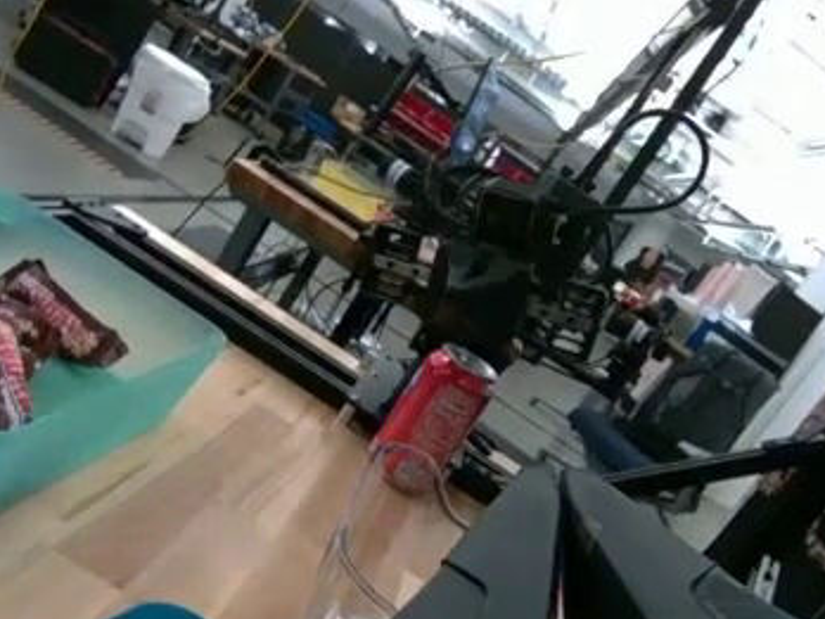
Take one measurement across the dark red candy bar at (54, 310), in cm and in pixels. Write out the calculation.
True size ≈ 9.2 cm
Endpoints: (10, 269), (112, 365)
Apparent size = sqrt((112 - 10)^2 + (365 - 269)^2) = 140 px
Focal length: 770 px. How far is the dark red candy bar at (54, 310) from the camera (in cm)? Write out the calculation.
Depth = focal length * true size / apparent size = 770 * 9.2 / 140 = 50.6 cm
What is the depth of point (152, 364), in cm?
54.1
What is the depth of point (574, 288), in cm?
57.1
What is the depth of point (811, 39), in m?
4.528
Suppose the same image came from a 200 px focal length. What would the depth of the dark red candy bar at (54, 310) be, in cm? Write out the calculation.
Depth = focal length * true size / apparent size = 200 * 9.2 / 140 = 13.1 cm
